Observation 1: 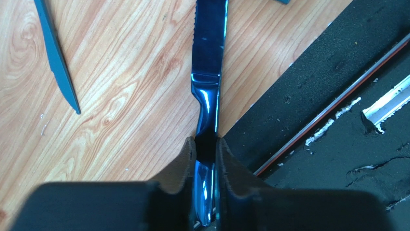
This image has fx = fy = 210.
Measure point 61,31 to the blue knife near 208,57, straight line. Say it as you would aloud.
five inches

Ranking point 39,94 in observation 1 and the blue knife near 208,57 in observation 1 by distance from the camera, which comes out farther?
point 39,94 in observation 1

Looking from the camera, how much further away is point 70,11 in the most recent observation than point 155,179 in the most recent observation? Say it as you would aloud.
three inches

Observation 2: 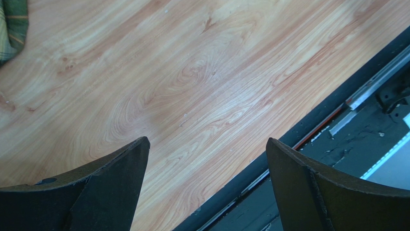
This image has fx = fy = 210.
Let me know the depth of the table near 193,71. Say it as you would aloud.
twelve inches

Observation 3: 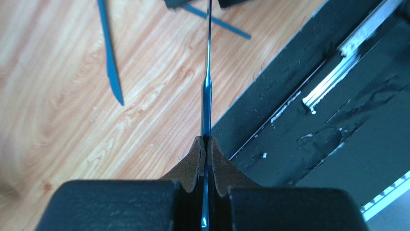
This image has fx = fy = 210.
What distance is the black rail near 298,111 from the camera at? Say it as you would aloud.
eight inches

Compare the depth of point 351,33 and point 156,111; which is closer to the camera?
point 351,33

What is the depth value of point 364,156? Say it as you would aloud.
seven inches

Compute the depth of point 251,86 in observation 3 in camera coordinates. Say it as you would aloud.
eight inches

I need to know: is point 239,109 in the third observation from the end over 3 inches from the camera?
yes

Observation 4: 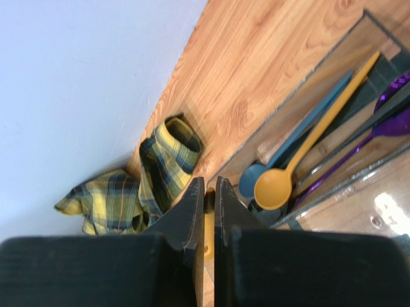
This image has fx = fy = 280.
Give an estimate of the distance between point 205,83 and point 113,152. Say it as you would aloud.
eleven inches

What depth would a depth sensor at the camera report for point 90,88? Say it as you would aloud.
fifteen inches

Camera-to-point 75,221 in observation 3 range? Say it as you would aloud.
one inch

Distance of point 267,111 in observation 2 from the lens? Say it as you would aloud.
thirteen inches

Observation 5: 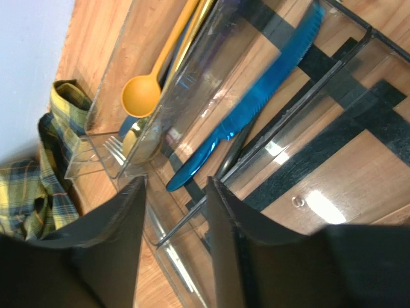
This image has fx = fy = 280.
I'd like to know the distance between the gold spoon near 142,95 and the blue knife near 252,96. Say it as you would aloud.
five inches

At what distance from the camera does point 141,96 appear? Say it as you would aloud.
eleven inches

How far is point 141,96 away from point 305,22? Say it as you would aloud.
six inches

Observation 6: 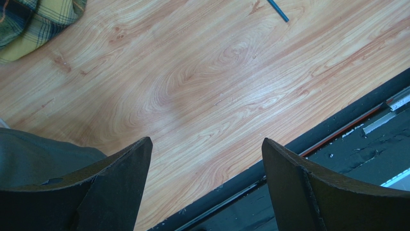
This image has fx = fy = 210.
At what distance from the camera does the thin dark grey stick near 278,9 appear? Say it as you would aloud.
twelve inches

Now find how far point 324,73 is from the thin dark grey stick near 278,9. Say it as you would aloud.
five inches

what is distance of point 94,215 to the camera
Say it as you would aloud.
three inches

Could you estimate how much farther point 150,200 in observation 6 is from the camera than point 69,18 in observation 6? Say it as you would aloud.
three inches

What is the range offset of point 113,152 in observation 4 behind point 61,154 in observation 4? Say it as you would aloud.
three inches

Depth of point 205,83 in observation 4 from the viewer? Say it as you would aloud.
fifteen inches

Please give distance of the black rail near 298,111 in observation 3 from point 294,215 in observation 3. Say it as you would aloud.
seven inches

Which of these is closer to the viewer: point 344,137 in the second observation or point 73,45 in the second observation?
point 73,45 in the second observation

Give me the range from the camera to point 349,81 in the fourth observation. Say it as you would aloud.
nine inches

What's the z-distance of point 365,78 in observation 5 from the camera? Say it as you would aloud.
seven inches

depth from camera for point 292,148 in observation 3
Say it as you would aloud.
eight inches

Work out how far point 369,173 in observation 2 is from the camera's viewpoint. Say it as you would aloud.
fourteen inches

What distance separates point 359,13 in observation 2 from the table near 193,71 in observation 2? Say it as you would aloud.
eleven inches

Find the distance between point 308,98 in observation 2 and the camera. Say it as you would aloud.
thirteen inches

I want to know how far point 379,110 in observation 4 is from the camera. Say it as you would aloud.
eight inches

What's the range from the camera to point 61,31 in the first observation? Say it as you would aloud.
six inches

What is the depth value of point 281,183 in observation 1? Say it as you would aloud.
six inches

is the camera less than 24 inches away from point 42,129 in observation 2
yes

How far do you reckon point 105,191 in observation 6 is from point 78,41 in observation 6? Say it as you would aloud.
eleven inches

